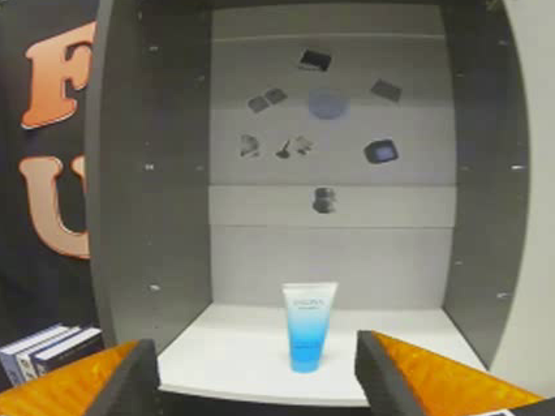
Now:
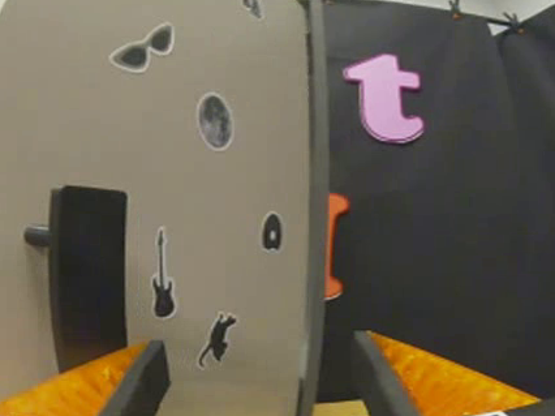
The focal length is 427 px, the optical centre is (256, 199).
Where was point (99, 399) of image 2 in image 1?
on the gripper
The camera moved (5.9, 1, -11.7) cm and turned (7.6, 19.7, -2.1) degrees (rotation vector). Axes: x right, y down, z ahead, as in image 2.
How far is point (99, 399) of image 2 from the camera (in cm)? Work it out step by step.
In image 1: it moves with the camera, so can't triangulate
Estimated depth ≈ 11.0 cm
